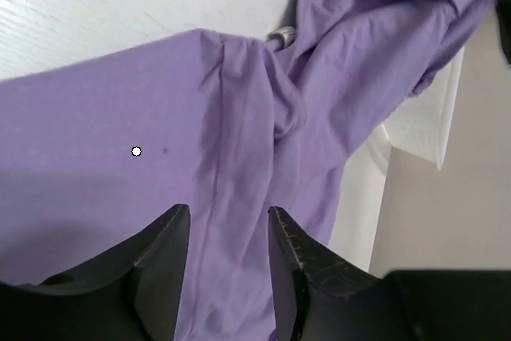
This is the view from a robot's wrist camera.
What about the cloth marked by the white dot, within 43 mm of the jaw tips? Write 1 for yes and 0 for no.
0
